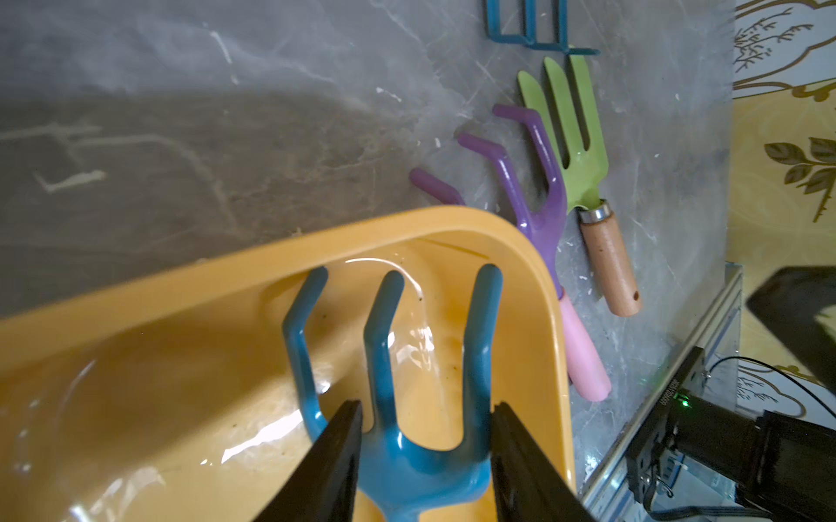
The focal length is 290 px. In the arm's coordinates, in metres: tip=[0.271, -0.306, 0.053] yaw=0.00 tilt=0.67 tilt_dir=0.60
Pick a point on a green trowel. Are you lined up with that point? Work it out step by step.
Green trowel: pixel (588, 167)
Spot straight below the gripper: (366, 362)
Offset right in the picture ≈ 0.169 m
Offset up in the picture ≈ 0.094 m
Picture right, in the arm's axes = (cos(yaw), sin(yaw)) = (cos(0.00), sin(0.00)) = (1.000, 0.000)
Picture up, in the arm's axes = (-sin(yaw), cos(yaw)) = (0.000, 1.000)
Move = offset right · picture right + offset up · picture up = 0.169 · (1.000, 0.000) + 0.094 · (0.000, 1.000) = (0.169, 0.094) m
Goal = tip + move = (0.271, -0.306) + (0.169, 0.094) = (0.440, -0.212) m
Length of the move = √(0.169² + 0.094²) = 0.193 m
Lined up (within 0.02 m)? 0.193 ≥ 0.02, so no
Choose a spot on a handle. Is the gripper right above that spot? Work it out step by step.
Handle: pixel (599, 223)
Spot straight below the gripper: (366, 362)
Offset right in the picture ≈ 0.172 m
Offset up in the picture ≈ 0.057 m
Picture right, in the arm's axes = (cos(yaw), sin(yaw)) = (cos(0.00), sin(0.00)) = (1.000, 0.000)
Picture up, in the arm's axes = (-sin(yaw), cos(yaw)) = (0.000, 1.000)
Move = offset right · picture right + offset up · picture up = 0.172 · (1.000, 0.000) + 0.057 · (0.000, 1.000) = (0.172, 0.057) m
Goal = tip + move = (0.271, -0.306) + (0.172, 0.057) = (0.443, -0.249) m
Length of the move = √(0.172² + 0.057²) = 0.181 m
Lined up (within 0.02 m)? 0.181 ≥ 0.02, so no
